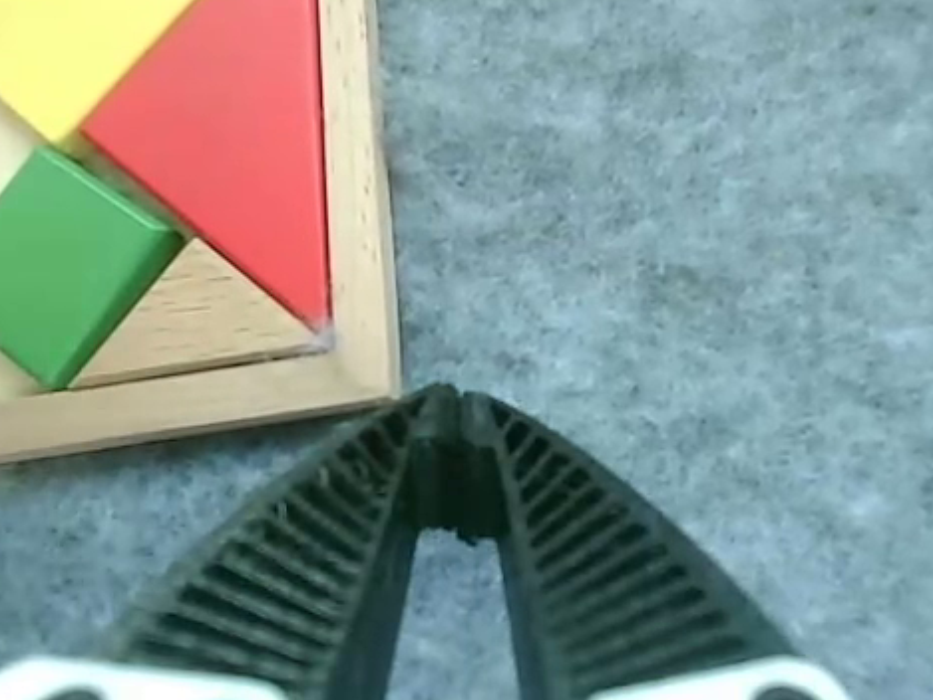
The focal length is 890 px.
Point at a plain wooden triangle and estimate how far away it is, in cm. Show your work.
Location: (205, 319)
Edge pixels: (180, 256), (197, 368)
Span in the image = sqrt((197 - 180)^2 + (368 - 256)^2) = 113 px
Real span: about 2.0 cm
Depth = focal length * real span / span in the image = 890 * 2.0 / 113 = 15.8 cm
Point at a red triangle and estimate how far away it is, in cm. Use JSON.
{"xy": [213, 120], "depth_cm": 16.5}
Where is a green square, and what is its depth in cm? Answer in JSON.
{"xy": [60, 259], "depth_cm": 16.2}
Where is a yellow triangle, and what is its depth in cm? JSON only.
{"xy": [50, 20], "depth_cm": 17.8}
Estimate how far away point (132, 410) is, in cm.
15.2
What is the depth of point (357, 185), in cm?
15.7
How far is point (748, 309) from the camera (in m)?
0.15
